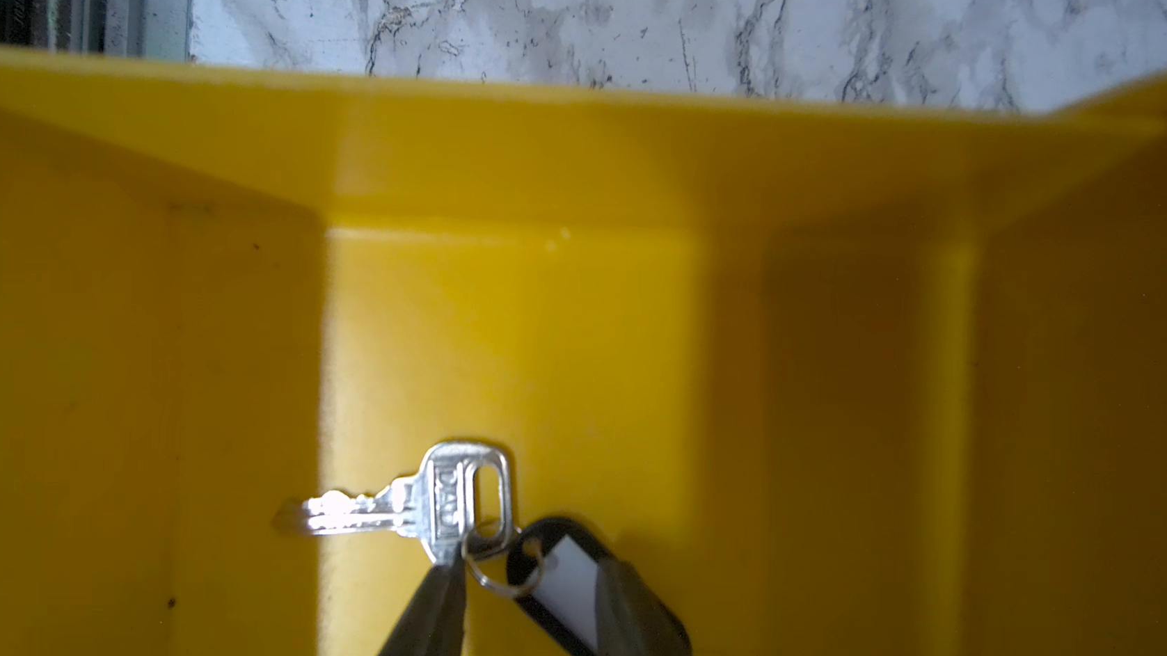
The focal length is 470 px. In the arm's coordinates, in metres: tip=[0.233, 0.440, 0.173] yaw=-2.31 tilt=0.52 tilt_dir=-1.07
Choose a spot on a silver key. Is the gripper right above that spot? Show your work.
Silver key: at (424, 507)
Where the gripper would land: (517, 583)
Offset right in the image ≈ -0.020 m
Offset up in the image ≈ 0.014 m
Image right, in the arm's axes = (cos(yaw), sin(yaw)) = (cos(-2.31), sin(-2.31)) = (-0.674, -0.739)
Image up, in the arm's axes = (-sin(yaw), cos(yaw)) = (0.739, -0.674)
Move = offset right * image right + offset up * image up = -0.020 * (-0.674, -0.739) + 0.014 * (0.739, -0.674) = (0.024, 0.005) m
Goal = tip + move = (0.233, 0.440) + (0.024, 0.005) = (0.257, 0.445) m
Distance to move = sqrt(0.024^2 + 0.005^2) = 0.025 m
Lined up (within 0.02 m)? 0.025 >= 0.02, so no
